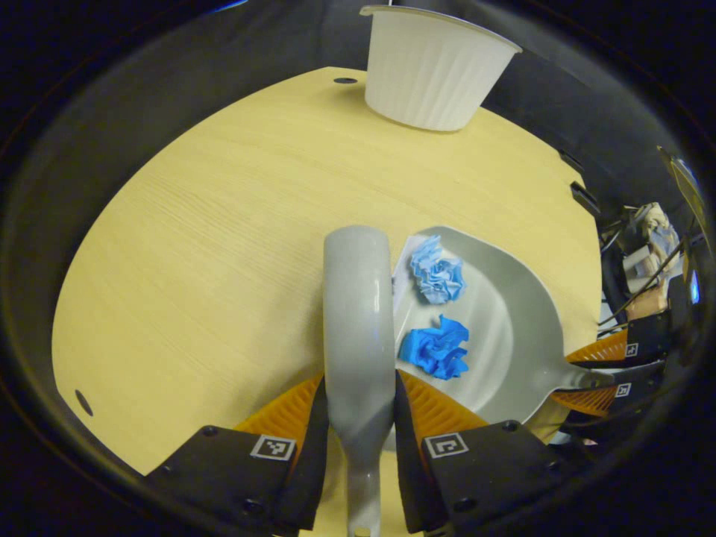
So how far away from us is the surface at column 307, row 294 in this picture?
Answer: approximately 208 millimeters
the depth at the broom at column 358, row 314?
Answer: approximately 121 millimeters
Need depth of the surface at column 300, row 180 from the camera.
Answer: approximately 258 millimeters
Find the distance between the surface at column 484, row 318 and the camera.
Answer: approximately 207 millimeters
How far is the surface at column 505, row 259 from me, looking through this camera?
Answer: approximately 198 millimeters
